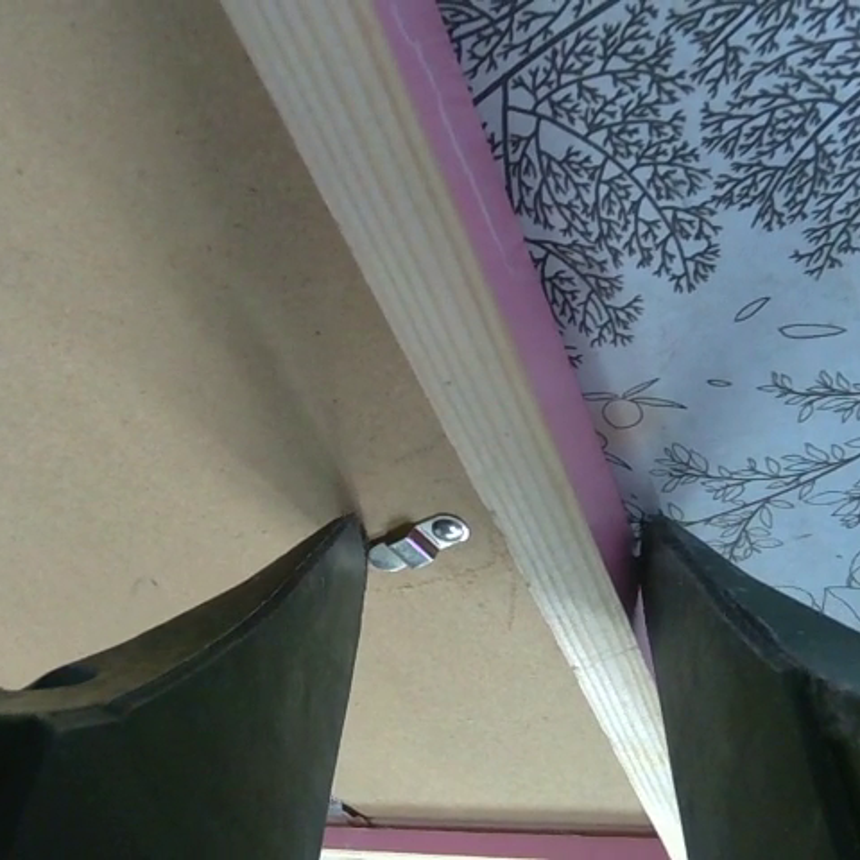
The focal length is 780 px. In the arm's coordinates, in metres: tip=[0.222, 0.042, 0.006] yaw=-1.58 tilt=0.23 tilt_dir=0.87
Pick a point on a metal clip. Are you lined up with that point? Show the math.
Metal clip: pixel (400, 554)
Where the gripper would land: (501, 533)
Gap right in the image ≈ -0.020 m
Gap up in the image ≈ -0.007 m
Image right, in the arm's axes = (cos(yaw), sin(yaw)) = (cos(-1.58), sin(-1.58)) = (-0.009, -1.000)
Image up, in the arm's axes = (-sin(yaw), cos(yaw)) = (1.000, -0.009)
Move = gap right × image right + gap up × image up = -0.020 × (-0.009, -1.000) + (-0.007) × (1.000, -0.009) = (-0.007, 0.020) m
New position = tip + move = (0.222, 0.042) + (-0.007, 0.020) = (0.215, 0.062) m
Distance to move = √((-0.007)² + 0.020²) = 0.021 m
Lined up (within 0.02 m)? 0.021 ≥ 0.02, so no
